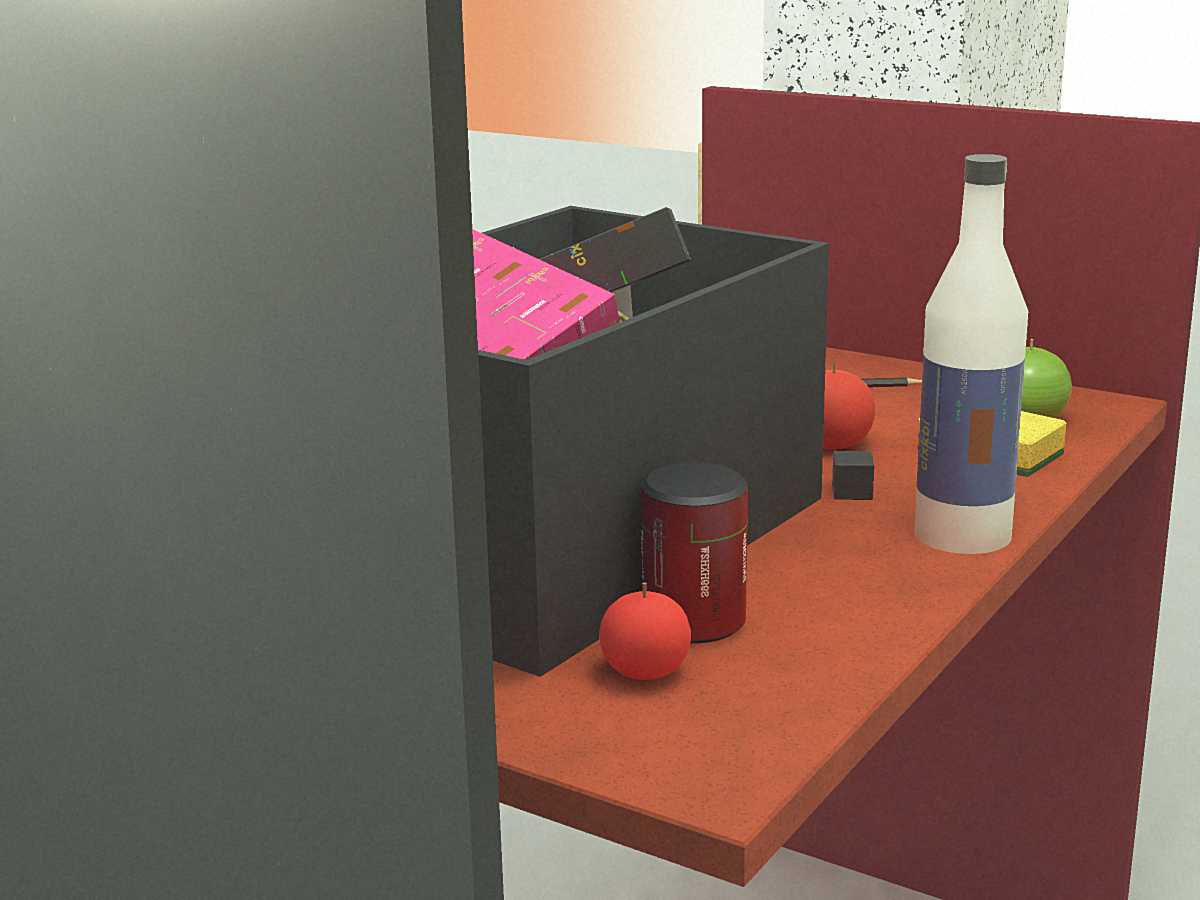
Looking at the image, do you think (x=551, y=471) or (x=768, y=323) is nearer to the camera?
(x=551, y=471)

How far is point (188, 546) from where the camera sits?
0.716m

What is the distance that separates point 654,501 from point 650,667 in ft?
0.381

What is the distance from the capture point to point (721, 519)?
1.135 m

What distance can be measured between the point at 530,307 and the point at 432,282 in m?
0.567

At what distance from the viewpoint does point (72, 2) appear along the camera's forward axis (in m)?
0.651

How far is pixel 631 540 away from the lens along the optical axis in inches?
46.65

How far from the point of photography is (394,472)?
0.636m

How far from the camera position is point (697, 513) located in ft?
3.705

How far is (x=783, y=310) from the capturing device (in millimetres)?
1295

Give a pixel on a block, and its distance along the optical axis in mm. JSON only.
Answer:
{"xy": [853, 475], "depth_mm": 1398}

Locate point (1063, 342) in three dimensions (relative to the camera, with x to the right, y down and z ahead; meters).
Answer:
(0.460, -0.107, 1.663)

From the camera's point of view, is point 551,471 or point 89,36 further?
point 551,471

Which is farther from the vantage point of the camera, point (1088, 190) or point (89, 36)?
point (1088, 190)

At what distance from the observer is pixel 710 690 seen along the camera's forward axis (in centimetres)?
110.5

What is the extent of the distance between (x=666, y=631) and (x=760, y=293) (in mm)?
301

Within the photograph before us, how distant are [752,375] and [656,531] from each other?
0.618 feet

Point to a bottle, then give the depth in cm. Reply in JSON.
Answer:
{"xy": [972, 380], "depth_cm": 125.1}

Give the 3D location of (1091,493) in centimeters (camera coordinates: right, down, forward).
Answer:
(42.4, 3.8, 144.4)
